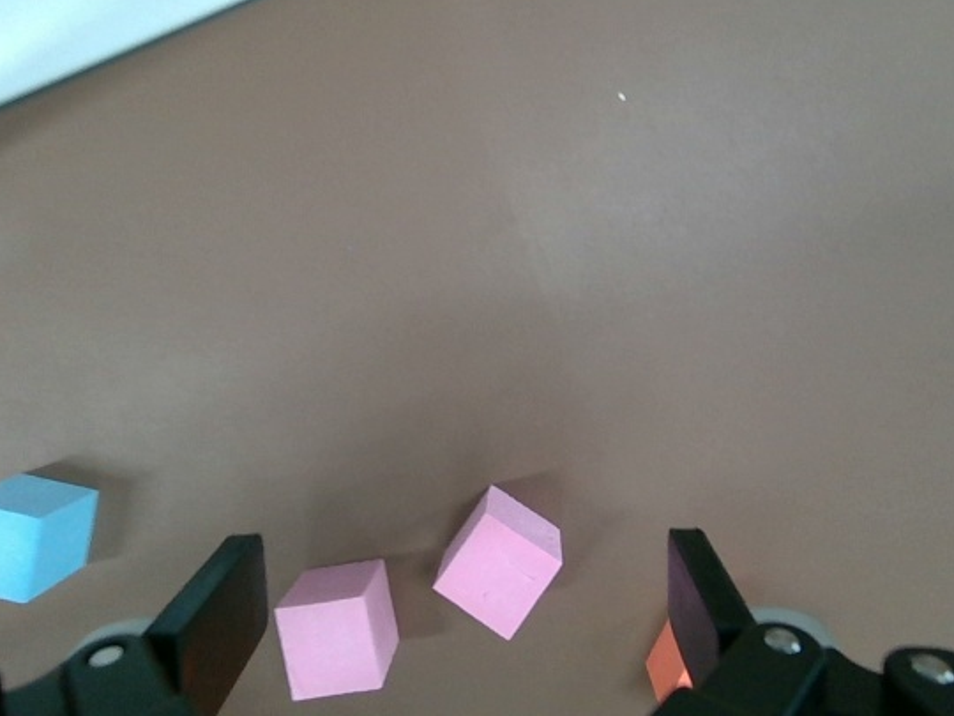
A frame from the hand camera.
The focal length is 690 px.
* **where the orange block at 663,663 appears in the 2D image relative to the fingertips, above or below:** below
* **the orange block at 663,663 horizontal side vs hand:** right
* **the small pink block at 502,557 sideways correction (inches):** 0.3 right
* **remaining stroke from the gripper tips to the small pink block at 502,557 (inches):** 10.1
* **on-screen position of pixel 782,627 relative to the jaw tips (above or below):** below
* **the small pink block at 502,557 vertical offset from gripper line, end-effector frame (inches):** 5.5 down
